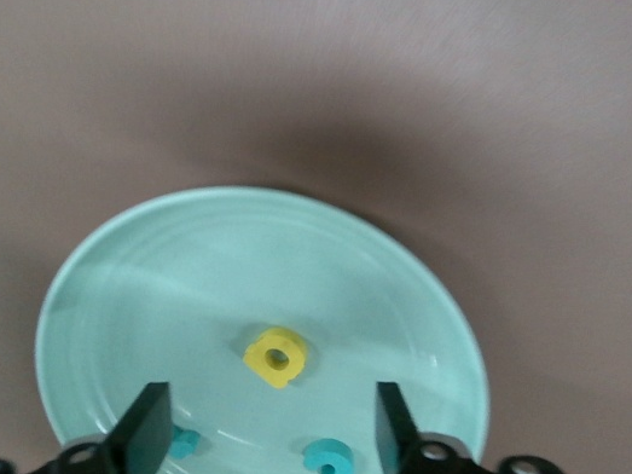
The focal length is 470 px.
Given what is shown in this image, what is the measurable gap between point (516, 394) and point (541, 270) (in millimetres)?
62

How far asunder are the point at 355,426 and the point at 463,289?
0.273 feet

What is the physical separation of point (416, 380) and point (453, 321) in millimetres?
42

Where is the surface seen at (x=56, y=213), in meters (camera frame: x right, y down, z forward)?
(-0.116, -0.011, 0.205)

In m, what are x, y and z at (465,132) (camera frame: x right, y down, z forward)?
(0.056, -0.039, 0.177)

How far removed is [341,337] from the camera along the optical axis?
0.207 meters

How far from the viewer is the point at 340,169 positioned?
186mm

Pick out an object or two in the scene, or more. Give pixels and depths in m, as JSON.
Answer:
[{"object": "green plate", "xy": [106, 292], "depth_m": 0.200}]

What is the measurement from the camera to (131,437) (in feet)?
0.398

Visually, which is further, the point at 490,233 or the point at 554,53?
the point at 490,233

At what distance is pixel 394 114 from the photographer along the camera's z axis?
17.7 centimetres

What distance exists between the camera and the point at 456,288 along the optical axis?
0.199 meters

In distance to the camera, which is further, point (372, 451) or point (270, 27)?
point (372, 451)

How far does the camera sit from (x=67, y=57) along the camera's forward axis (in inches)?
7.09

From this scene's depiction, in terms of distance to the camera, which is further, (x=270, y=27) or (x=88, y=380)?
(x=88, y=380)

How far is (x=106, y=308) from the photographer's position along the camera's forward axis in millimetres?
205

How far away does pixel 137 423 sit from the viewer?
128 mm

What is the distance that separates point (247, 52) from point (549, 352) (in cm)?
17.7
